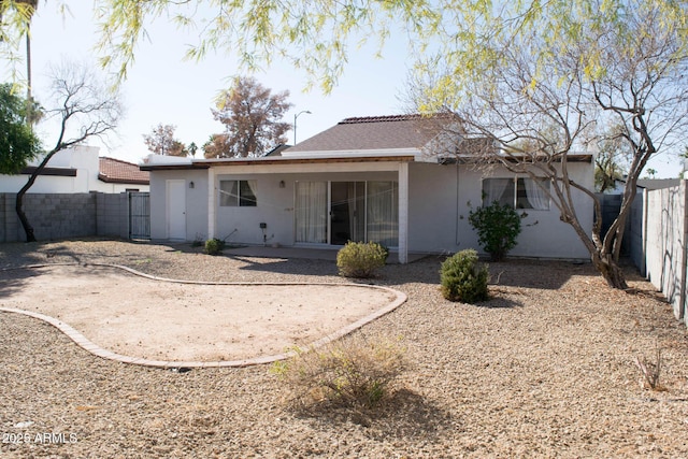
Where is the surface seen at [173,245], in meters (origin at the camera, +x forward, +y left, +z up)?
(17.95, 5.32, -0.50)

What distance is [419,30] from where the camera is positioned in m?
6.48

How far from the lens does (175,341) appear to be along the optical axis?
6594 mm

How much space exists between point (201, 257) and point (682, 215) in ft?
35.8

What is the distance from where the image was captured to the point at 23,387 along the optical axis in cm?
492

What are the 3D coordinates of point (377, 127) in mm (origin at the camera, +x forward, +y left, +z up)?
(17938, -1056, 3185)

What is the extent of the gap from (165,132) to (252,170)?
36123 mm

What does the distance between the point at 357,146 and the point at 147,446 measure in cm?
1286

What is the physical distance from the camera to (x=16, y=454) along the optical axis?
3.63 m

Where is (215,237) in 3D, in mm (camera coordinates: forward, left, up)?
(16547, 3696, -217)

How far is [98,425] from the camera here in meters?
4.12

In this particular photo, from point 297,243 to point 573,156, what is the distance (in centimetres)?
824

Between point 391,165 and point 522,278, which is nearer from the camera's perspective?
point 522,278

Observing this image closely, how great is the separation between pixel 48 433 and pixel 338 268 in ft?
29.8

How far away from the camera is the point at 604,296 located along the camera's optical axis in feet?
30.7

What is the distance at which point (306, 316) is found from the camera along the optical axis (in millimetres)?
7945

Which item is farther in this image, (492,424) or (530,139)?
(530,139)

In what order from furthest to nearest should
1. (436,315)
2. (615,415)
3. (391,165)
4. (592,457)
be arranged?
(391,165), (436,315), (615,415), (592,457)

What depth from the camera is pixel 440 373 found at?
5320 mm

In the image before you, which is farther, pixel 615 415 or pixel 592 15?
pixel 592 15

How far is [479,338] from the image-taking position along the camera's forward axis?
21.7ft

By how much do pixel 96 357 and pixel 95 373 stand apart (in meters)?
0.55

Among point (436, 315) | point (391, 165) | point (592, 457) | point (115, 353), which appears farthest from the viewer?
point (391, 165)
